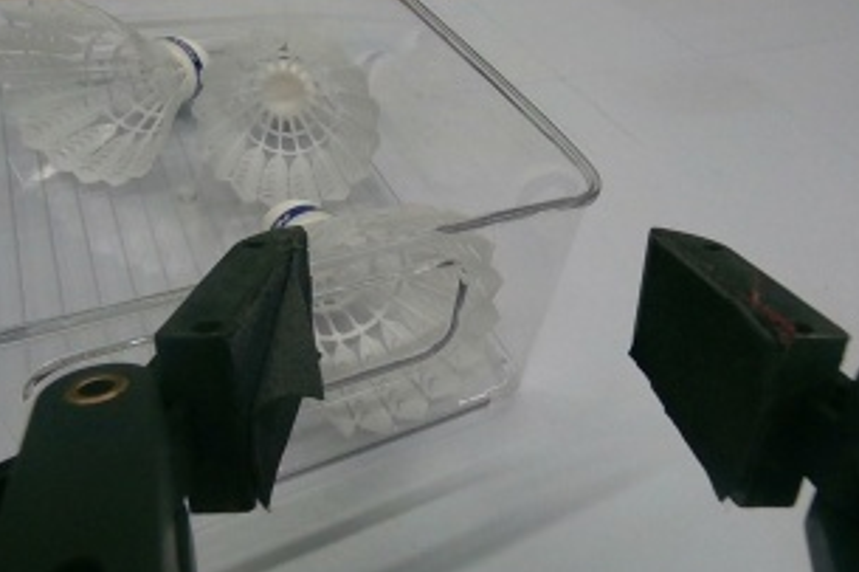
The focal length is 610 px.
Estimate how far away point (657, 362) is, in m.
0.10
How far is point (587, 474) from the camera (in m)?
0.17
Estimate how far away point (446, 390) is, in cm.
16.5
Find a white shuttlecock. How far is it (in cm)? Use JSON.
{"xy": [99, 80], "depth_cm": 23.2}
